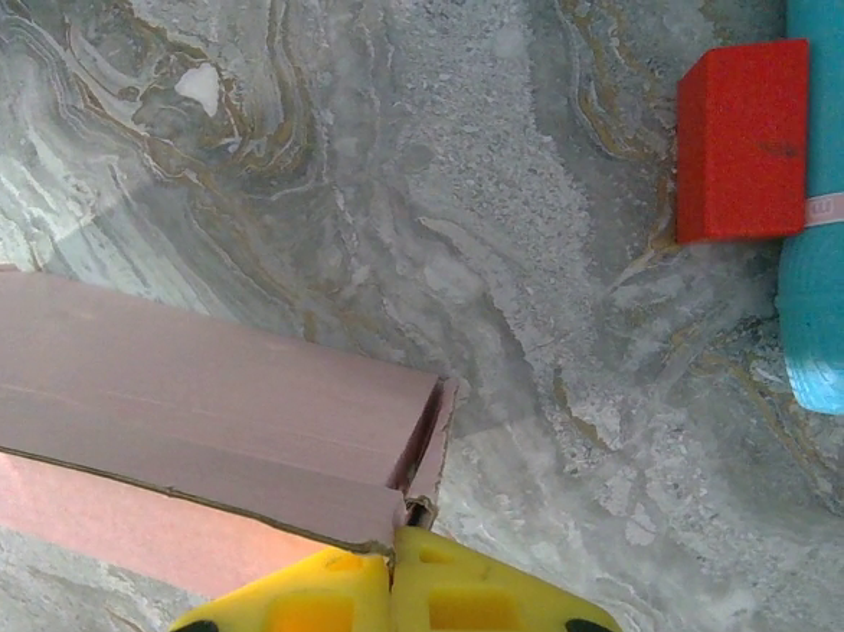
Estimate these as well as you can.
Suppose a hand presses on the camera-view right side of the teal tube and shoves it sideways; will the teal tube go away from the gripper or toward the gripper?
Toward the gripper.
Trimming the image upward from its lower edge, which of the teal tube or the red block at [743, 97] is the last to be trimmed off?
The red block.
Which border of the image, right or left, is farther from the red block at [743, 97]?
Left.
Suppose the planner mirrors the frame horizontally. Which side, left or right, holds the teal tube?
Left.
